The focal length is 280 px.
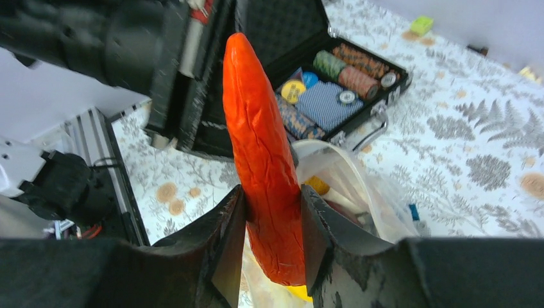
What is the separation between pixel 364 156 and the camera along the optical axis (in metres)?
0.462

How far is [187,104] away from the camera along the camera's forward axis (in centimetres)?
16.4

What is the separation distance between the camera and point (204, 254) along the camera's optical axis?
6.5 centimetres

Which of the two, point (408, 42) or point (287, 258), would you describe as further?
point (408, 42)

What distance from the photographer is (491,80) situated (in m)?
0.501

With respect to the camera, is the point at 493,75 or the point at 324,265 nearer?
the point at 324,265

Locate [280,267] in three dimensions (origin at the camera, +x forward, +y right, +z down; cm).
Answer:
(14.8, 0.3, 5.9)

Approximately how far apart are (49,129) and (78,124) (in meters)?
0.076

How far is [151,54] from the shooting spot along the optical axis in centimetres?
15.3

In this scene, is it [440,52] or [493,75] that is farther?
[440,52]

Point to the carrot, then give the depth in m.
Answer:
(260, 147), 0.118 m

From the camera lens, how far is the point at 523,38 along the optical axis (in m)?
0.485

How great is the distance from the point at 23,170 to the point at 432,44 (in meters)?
0.740

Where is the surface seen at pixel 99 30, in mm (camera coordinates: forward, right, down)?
(152, -97, -70)

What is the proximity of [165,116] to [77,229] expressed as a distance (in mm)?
462

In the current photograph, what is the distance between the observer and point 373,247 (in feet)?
0.223

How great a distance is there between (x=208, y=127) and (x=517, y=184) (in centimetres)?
44.8

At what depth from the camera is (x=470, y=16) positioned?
1.760 ft
